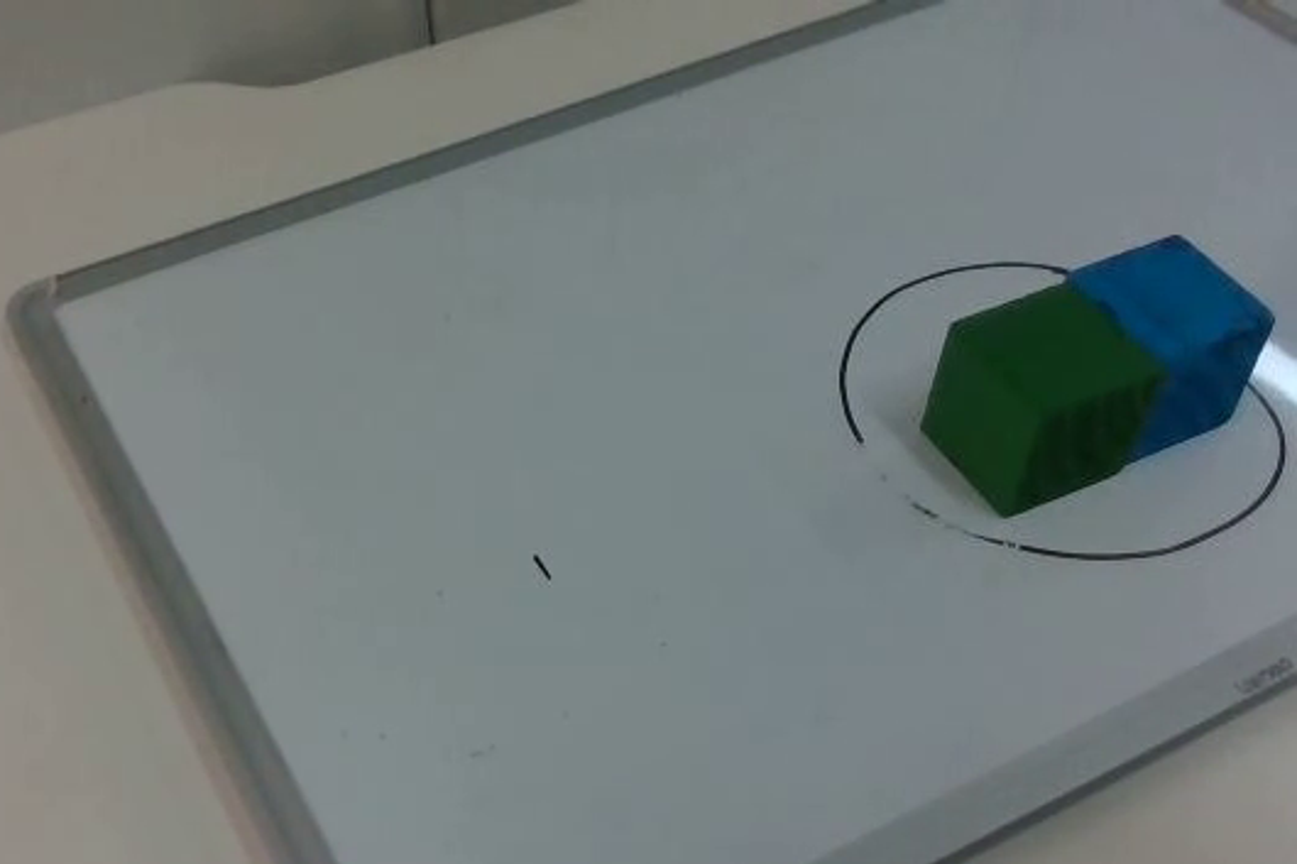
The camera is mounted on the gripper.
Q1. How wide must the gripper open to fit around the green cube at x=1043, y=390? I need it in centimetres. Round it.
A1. 8 centimetres

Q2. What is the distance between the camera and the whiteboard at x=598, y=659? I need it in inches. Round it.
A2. 19 inches

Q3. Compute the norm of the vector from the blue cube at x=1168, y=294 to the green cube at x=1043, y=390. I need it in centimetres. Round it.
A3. 7 centimetres

